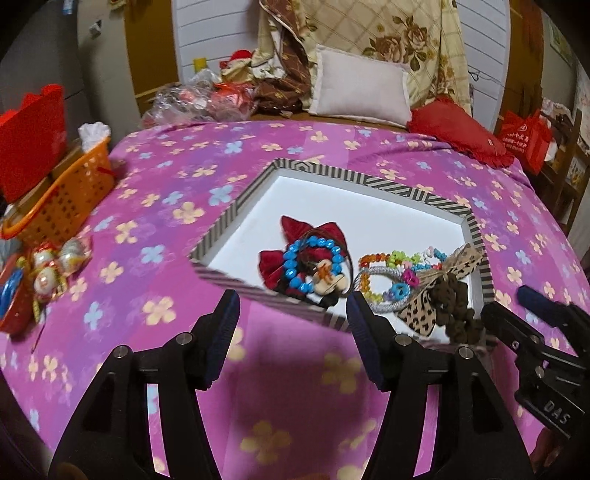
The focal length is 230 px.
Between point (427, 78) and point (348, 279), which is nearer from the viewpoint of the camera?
point (348, 279)

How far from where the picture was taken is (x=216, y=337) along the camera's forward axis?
0.270 ft

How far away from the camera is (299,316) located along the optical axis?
20.5 cm

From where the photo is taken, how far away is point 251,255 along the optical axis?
0.261 meters

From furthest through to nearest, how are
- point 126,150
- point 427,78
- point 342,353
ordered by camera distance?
point 427,78 > point 126,150 > point 342,353

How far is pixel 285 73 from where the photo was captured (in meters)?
0.709

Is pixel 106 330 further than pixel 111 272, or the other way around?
pixel 111 272

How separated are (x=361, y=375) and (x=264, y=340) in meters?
0.094

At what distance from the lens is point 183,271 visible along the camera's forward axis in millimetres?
247

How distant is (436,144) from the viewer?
49.3cm

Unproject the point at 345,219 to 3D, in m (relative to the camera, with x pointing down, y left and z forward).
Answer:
(-0.030, -0.073, 0.300)

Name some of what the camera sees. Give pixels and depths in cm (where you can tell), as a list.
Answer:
- red bow (295, 227): 25.7 cm
- red cushion (457, 129): 53.9 cm
- white pillow (361, 89): 69.1 cm
- leopard-print bow (420, 314): 20.0 cm
- multicoloured bead bracelet (372, 260)
- brown scrunchie (461, 314): 17.7 cm

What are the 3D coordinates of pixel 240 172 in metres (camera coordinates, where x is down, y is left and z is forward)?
(-0.127, 0.094, 0.396)

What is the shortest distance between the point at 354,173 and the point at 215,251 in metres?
0.224

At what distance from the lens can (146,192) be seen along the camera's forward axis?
1.211ft

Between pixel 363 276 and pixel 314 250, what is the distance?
2.31 inches

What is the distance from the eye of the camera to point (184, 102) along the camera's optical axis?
2.229 ft

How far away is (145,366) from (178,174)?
424 mm
